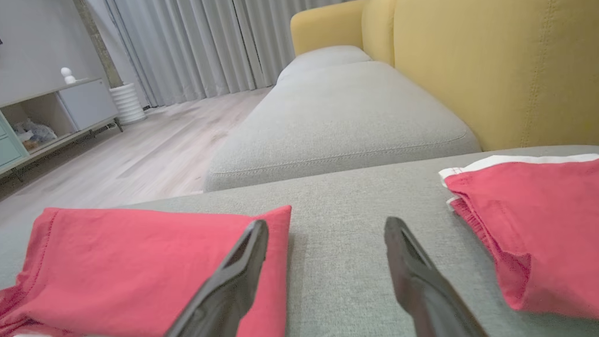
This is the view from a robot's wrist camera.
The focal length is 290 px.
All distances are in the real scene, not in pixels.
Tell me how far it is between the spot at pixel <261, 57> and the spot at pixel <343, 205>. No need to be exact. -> Best guess: 350 cm.
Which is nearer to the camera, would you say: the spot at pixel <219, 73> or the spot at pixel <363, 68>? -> The spot at pixel <363, 68> is nearer.
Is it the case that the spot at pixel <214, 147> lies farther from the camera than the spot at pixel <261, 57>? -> no
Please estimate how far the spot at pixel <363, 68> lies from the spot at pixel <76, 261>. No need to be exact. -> I get 115 cm.
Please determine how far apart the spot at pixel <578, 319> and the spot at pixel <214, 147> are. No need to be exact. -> Estimated: 190 cm.
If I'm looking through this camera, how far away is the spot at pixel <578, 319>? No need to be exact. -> Depth: 14 cm.
